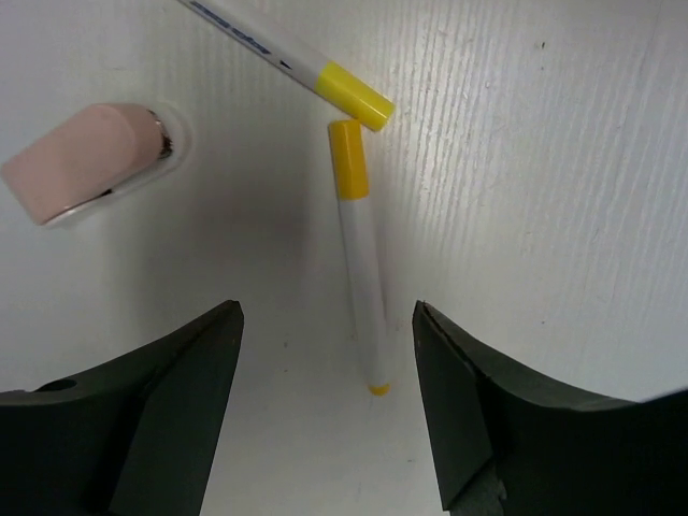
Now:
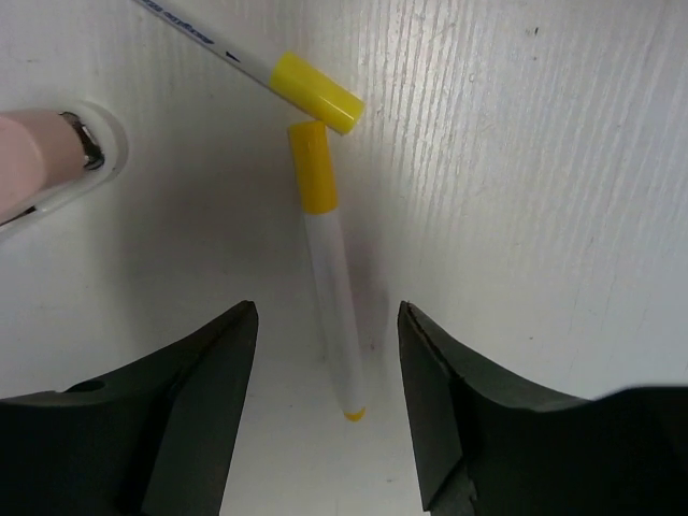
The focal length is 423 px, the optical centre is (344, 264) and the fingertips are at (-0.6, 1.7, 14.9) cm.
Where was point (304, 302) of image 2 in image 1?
[337, 283]
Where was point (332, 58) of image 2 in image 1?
[368, 67]
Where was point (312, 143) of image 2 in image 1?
[349, 138]
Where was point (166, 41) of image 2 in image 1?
[229, 52]
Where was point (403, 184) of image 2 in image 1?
[427, 177]
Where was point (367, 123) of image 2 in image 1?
[396, 122]
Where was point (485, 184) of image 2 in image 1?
[499, 178]
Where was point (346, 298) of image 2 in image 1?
[374, 280]
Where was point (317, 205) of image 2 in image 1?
[352, 192]
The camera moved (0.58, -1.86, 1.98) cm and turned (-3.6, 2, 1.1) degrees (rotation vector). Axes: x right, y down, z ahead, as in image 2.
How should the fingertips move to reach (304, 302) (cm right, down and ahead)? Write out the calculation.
In image 1: (337, 283)
Lens distortion: small
Corrected for the turn = (337, 283) rotated by (3.6, -2, -1.1) degrees = (322, 257)
Disparity in y = 257 - 302 = -45 px
Pixels from centre = 257 - 264 = -7 px
Depth = (focal length · move down - pixels from centre · move ahead) / disparity = (423 · (-1.86) - (-7) · 1.98) / (-45) = (-786.78 - (-13.86)) / (-45) = -772.92 / (-45) = 17.2 cm
Right of the camera = (x - centre x) · depth / focal length = (304 - 344) · 17.2 / 423 = -1.6 cm
Down from the camera = (y - centre y) · depth / focal length = (302 - 264) · 17.2 / 423 = 1.5 cm
Offset = (right, down, depth) - fingertips = (-1.6, 1.5, 17.2) - (-0.6, 1.7, 14.9) = (-1.0, -0.2, 2.3) cm
Would the fingertips close on that exact spot? maybe
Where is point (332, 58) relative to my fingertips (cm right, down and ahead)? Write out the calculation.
In image 1: (368, 67)
Lens distortion: small
Corrected for the turn = (368, 67) rotated by (3.6, -2, -1.1) degrees = (350, 34)
Disparity in y = 34 - 58 = -24 px
Pixels from centre = 34 - 264 = -230 px
Depth = (focal length · move down - pixels from centre · move ahead) / disparity = (423 · (-1.86) - (-230) · 1.98) / (-24) = (-786.78 - (-455.4)) / (-24) = -331.38 / (-24) = 13.8 cm
Right of the camera = (x - centre x) · depth / focal length = (332 - 344) · 13.8 / 423 = -0.4 cm
Down from the camera = (y - centre y) · depth / focal length = (58 - 264) · 13.8 / 423 = -6.7 cm
Offset = (right, down, depth) - fingertips = (-0.4, -6.7, 13.8) - (-0.6, 1.7, 14.9) = (0.2, -8.4, -1.1) cm
Would the fingertips close on that exact spot? no
